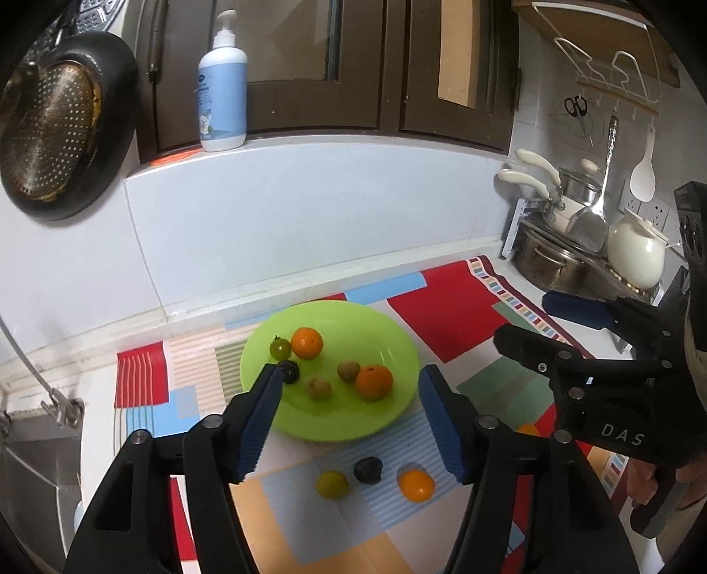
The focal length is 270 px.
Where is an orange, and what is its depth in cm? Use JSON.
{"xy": [308, 343], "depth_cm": 31.8}
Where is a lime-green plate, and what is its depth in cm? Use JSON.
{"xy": [354, 331], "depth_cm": 37.4}
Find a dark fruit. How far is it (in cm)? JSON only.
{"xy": [366, 471], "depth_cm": 21.1}
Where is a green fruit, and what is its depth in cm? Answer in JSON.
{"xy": [281, 349], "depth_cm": 31.8}
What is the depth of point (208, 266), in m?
0.320
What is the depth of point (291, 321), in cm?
37.2
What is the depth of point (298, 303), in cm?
40.4
